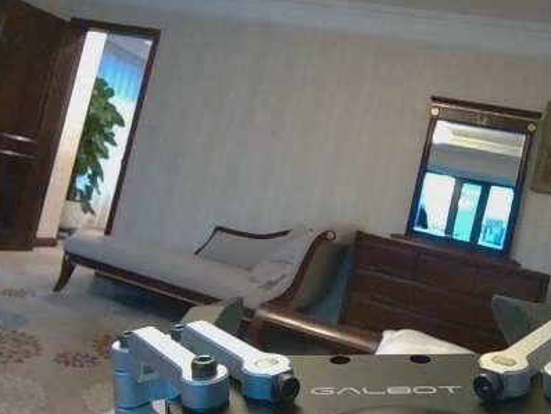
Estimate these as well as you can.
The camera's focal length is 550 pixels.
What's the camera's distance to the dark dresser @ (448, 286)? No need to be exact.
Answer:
Approx. 10 ft
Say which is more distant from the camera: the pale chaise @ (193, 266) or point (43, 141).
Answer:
Point (43, 141)
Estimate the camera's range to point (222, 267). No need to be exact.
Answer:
Approx. 12 ft
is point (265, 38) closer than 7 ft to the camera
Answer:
Nope
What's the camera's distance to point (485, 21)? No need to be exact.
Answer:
Approx. 12 ft
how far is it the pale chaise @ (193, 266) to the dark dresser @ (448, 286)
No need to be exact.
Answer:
Approx. 5 ft
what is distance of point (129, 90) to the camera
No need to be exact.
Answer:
Approx. 15 ft
